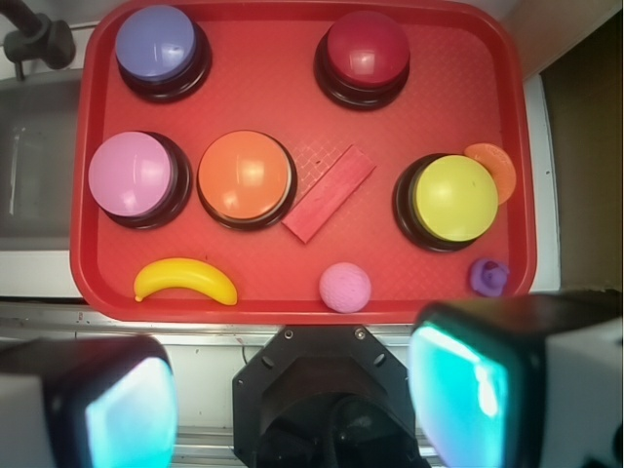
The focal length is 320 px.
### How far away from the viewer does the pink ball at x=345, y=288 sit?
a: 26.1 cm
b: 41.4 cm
a

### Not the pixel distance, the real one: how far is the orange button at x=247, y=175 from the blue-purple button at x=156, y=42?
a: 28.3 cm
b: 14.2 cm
b

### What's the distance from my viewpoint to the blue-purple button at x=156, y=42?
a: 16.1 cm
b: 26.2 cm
b

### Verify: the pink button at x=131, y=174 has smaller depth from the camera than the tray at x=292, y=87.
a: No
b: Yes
b

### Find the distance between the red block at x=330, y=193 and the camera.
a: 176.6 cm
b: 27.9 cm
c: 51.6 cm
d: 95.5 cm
b

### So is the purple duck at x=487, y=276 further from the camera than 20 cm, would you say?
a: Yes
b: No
a

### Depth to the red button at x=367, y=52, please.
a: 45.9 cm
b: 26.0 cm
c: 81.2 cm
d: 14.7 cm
b

